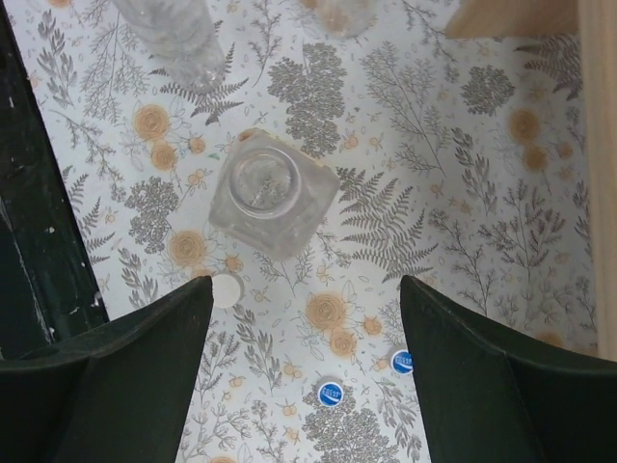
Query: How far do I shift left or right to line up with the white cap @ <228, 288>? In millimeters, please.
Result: left 87 mm
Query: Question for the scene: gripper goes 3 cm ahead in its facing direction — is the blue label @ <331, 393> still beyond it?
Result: yep
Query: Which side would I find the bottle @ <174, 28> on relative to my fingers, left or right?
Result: left
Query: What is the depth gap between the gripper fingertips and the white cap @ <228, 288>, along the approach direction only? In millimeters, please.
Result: 140 mm
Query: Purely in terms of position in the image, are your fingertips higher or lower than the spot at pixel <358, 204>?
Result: lower
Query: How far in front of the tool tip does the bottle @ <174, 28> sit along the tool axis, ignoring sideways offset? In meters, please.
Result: 0.24 m
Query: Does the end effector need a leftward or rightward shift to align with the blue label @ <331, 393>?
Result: right
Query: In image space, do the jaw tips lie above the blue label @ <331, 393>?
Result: yep
